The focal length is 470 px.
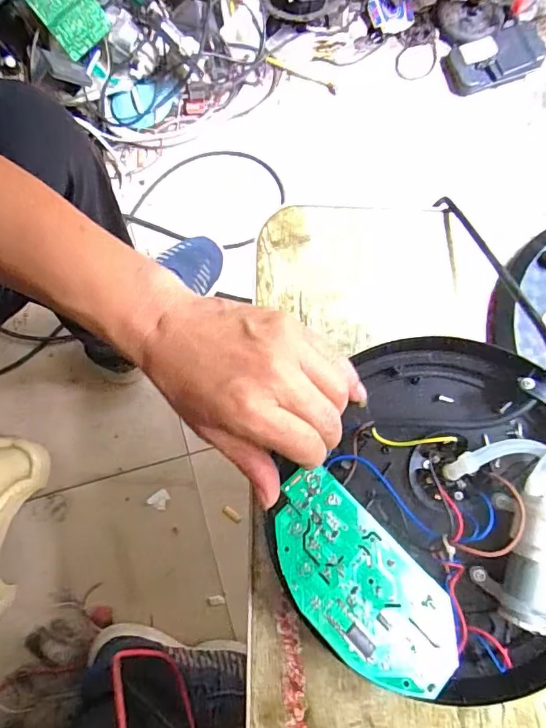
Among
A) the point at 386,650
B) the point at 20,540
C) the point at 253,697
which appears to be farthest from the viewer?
the point at 20,540

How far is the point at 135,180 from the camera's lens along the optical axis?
91.3 centimetres

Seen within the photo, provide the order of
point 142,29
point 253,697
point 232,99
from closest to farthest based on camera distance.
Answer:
point 253,697, point 142,29, point 232,99

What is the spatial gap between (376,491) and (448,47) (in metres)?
1.032

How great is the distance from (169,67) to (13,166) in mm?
739

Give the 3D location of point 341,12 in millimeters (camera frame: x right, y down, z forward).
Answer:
(131, -690, 935)

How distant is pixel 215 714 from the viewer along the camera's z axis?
0.671m

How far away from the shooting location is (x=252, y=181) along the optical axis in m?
0.967

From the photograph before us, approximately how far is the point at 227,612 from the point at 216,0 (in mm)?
1090

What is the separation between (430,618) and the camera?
293 millimetres

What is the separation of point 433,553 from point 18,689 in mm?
757

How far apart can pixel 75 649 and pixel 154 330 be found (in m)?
0.696

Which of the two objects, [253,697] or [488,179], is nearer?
[253,697]

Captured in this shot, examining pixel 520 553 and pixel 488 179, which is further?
pixel 488 179

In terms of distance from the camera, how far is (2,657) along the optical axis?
0.737 meters

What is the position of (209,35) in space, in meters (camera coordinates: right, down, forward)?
(-0.128, -0.647, 0.930)

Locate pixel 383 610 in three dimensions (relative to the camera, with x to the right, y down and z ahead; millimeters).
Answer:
(67, 152, 291)

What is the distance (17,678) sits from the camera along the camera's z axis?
72.5 centimetres

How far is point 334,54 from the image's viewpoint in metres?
0.975

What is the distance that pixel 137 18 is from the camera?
83.8cm

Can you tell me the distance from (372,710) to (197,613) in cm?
50.6

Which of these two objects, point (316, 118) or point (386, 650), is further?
point (316, 118)

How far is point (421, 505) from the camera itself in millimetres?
327
